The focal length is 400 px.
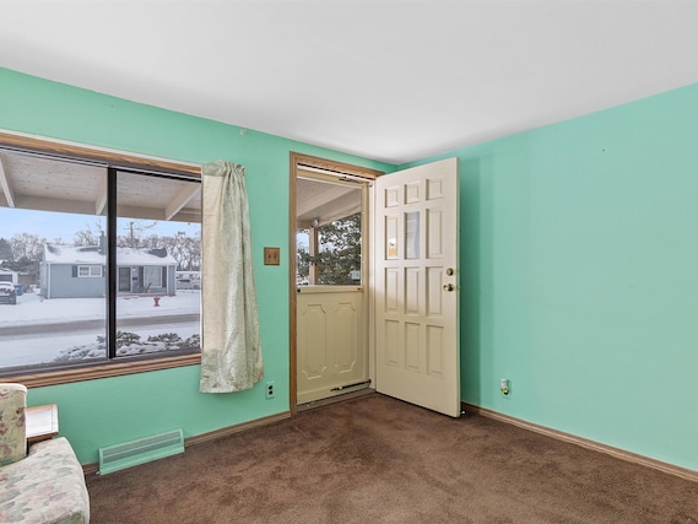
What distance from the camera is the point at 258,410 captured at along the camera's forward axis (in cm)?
304

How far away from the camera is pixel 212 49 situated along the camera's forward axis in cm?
193

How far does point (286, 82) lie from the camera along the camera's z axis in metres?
2.28

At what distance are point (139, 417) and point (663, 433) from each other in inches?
127

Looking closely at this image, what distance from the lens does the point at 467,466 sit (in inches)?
94.9

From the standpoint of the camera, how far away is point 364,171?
3828mm

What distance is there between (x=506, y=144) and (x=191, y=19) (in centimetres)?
244

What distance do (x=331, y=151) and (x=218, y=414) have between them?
92.1 inches

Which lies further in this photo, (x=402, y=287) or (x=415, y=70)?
(x=402, y=287)

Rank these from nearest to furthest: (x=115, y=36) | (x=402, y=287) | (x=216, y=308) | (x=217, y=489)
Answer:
1. (x=115, y=36)
2. (x=217, y=489)
3. (x=216, y=308)
4. (x=402, y=287)

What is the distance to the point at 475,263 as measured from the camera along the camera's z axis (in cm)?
338

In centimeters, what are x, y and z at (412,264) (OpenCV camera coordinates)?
(57, 2, 351)

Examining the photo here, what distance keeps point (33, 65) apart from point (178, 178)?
0.98 metres

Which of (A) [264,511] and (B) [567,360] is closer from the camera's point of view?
(A) [264,511]

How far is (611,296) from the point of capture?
2.59m

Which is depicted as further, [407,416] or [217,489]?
[407,416]

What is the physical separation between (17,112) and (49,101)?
169mm

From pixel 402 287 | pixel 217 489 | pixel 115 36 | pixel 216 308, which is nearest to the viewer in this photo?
pixel 115 36

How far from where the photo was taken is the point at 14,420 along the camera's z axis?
5.68 feet

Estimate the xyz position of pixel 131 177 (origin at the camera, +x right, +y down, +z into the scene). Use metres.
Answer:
(-1.45, -0.57, 2.65)

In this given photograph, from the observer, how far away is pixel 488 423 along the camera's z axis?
3.10m

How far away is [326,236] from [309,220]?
0.79ft

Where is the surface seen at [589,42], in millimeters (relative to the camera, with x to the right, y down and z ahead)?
(1139, -1040, 1876)
